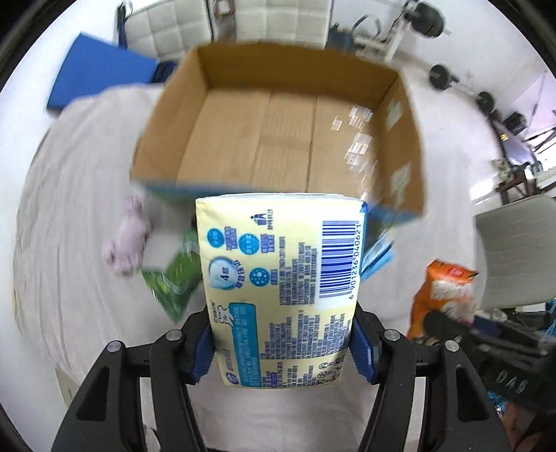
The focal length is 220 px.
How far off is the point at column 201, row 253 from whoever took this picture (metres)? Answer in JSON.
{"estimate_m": 0.076}

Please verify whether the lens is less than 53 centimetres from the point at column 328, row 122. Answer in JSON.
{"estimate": true}

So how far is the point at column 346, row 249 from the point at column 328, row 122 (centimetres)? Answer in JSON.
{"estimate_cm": 29.6}

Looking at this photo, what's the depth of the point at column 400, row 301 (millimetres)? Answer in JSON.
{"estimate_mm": 261}

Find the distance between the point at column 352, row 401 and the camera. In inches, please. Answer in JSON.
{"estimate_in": 8.9}

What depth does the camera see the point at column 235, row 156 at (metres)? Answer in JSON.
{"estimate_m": 0.296}

